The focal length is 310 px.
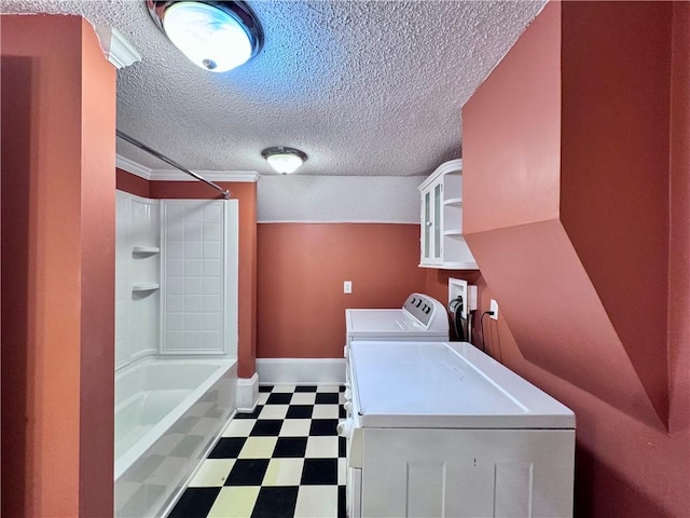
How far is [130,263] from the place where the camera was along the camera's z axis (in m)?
2.40

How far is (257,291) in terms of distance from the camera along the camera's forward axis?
298 cm

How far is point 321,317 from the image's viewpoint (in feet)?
9.96

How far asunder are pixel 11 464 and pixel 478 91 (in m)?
1.99

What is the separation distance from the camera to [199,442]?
1.96 meters

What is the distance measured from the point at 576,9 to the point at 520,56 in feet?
0.59

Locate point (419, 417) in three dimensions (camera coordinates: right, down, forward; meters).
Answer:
(0.22, 0.47, 0.91)

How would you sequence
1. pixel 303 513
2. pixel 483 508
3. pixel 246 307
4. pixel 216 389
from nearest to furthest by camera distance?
pixel 483 508, pixel 303 513, pixel 216 389, pixel 246 307

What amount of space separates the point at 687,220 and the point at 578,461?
0.94 meters

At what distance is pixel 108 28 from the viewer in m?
0.93

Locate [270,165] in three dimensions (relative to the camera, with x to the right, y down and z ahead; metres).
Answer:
(-0.58, -0.72, 2.37)

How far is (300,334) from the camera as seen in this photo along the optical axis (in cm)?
304

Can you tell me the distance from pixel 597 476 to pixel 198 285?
2722 millimetres

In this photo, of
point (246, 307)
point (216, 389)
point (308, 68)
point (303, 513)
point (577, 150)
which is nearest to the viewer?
point (577, 150)

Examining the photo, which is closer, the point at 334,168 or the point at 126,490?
the point at 126,490

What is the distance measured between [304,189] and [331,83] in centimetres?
159

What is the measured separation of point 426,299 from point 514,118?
1613mm

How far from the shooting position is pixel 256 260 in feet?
9.39

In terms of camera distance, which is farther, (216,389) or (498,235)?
(216,389)

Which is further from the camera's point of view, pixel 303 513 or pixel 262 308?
pixel 262 308

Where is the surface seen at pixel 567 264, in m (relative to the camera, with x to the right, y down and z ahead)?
(0.60, 0.02, 0.83)

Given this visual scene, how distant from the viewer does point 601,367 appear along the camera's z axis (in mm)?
911

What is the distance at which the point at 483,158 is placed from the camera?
3.82 feet
